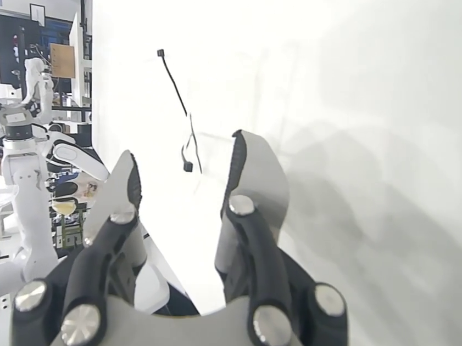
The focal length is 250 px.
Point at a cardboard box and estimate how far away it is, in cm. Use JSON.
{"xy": [61, 54], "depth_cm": 172.8}
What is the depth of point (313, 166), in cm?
11.3
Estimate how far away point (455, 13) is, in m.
0.070
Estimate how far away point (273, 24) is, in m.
0.134
